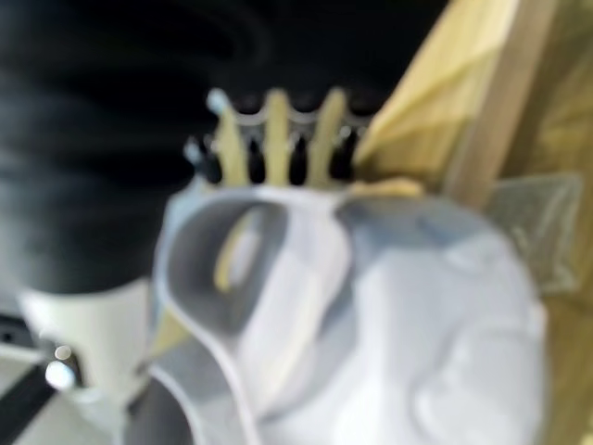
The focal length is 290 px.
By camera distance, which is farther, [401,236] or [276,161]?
[276,161]

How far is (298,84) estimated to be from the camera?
0.063 metres

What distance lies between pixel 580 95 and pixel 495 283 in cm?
25.9

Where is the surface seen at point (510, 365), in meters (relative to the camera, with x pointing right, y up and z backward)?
(0.064, -0.036, -0.082)

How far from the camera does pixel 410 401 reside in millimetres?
80

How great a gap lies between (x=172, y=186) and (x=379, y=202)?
0.072 m

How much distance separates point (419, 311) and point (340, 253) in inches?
1.12

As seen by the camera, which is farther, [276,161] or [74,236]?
[276,161]

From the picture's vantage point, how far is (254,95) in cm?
6.4

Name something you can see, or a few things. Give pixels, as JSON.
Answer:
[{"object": "slipper", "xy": [417, 324]}]

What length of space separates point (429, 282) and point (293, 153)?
7.0 cm

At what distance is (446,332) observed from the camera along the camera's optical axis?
0.276 ft

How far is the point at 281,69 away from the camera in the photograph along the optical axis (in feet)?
0.197

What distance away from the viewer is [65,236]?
2.49 inches

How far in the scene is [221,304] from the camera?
0.126m

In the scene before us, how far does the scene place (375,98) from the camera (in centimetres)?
7.3

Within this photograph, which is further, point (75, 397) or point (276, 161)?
point (276, 161)

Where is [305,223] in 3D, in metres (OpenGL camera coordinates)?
(0.009, 0.005, -0.115)
